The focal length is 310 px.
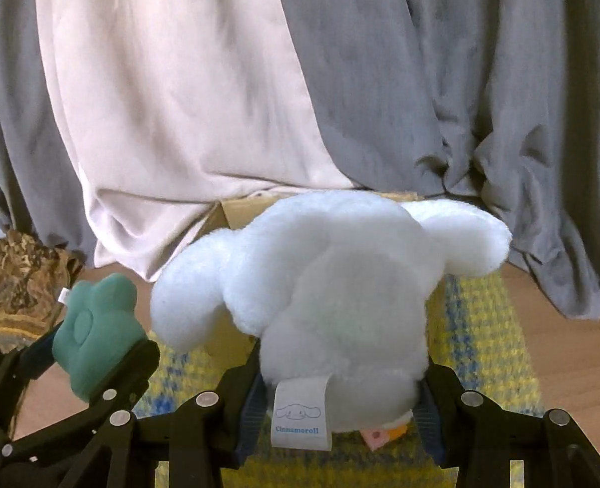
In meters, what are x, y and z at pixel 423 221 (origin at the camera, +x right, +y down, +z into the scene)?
(0.051, -0.010, 0.120)

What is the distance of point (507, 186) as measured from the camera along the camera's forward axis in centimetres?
35.4

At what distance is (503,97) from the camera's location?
267mm

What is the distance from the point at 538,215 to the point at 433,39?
0.958 feet

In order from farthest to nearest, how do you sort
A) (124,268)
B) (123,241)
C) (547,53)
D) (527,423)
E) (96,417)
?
1. (124,268)
2. (123,241)
3. (547,53)
4. (96,417)
5. (527,423)

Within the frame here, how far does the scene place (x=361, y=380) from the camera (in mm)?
82

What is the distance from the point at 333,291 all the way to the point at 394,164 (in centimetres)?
38.5

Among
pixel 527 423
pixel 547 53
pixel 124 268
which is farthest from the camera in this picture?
pixel 124 268

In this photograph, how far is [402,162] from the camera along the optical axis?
41.3 centimetres

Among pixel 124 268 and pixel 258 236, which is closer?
pixel 258 236

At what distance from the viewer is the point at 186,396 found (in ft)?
1.058

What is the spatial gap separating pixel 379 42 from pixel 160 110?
32.2 centimetres

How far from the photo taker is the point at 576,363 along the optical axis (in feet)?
0.806

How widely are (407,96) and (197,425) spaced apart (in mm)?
388

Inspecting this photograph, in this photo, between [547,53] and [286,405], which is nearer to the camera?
[286,405]

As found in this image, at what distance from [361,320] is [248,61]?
41.4 centimetres

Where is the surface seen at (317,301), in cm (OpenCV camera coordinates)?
(0.5, 1.7, 8.9)

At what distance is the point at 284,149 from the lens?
0.463m

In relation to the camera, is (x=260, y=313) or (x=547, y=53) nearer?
(x=260, y=313)

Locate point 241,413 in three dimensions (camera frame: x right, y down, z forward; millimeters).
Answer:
(-17, 45, 73)

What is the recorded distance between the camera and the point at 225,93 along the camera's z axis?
1.231 ft

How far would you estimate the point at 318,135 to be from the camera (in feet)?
1.577

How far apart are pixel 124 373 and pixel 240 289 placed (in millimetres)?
80
